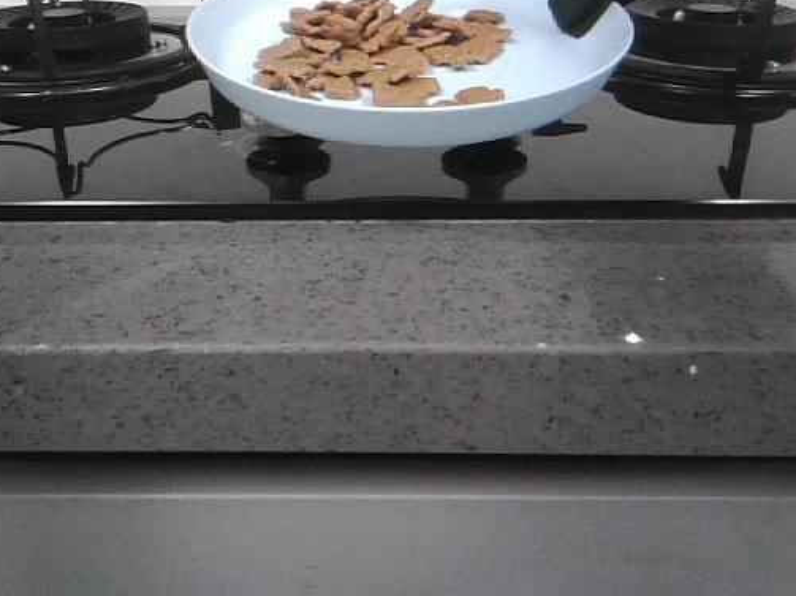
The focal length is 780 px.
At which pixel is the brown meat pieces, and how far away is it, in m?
(380, 51), 0.328 m
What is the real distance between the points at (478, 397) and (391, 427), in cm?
2.9
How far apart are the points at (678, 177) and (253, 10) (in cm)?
27.5
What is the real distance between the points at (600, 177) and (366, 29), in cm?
57.1
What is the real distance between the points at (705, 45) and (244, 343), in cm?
36.6
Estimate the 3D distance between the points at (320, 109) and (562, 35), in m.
0.149
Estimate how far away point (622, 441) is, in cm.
24.3
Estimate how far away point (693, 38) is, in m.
0.472
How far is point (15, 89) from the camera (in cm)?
45.4
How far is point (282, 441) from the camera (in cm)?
24.5
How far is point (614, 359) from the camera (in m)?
0.232
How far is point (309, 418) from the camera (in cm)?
24.2
